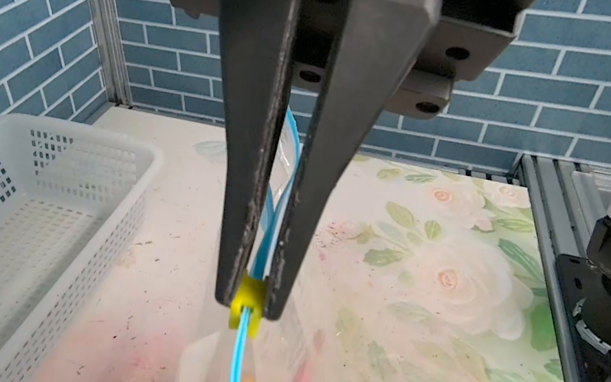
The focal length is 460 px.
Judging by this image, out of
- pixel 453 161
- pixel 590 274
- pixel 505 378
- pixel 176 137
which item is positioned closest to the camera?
pixel 505 378

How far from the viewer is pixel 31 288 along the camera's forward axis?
506 millimetres

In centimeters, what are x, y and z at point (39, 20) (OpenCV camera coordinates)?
(-40.2, -23.8, 64.0)

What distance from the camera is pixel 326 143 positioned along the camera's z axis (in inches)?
4.03

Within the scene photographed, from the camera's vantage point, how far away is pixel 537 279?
1.947 feet

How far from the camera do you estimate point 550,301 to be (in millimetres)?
573

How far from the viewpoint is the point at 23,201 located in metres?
0.602

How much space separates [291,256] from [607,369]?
50.2 centimetres

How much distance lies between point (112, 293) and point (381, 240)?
338mm

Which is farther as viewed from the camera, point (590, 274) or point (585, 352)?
point (590, 274)

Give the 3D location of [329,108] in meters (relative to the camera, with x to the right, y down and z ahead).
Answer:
(0.004, -0.016, 0.100)

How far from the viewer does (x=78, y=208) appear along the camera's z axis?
1.979 feet

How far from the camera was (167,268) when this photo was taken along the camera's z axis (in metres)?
0.551

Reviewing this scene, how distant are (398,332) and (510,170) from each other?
1.332ft

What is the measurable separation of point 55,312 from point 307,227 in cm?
39.7

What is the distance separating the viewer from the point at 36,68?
0.654m

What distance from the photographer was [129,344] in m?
0.473

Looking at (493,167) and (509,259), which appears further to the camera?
(493,167)

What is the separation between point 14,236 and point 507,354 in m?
0.595

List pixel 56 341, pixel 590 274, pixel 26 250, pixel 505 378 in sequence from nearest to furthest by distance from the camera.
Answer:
pixel 56 341 < pixel 505 378 < pixel 26 250 < pixel 590 274

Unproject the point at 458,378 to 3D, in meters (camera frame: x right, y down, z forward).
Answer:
(0.146, 0.172, 0.486)

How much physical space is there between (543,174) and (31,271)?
728 mm

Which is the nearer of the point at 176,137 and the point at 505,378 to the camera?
the point at 505,378
